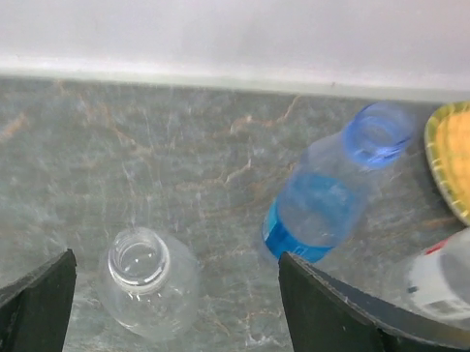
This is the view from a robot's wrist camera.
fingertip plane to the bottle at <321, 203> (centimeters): 8.4
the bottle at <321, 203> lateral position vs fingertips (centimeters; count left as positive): -9.5
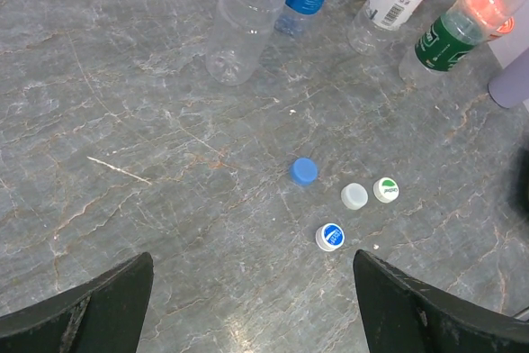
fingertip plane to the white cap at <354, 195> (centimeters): 21.7
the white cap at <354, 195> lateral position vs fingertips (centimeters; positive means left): -12.3
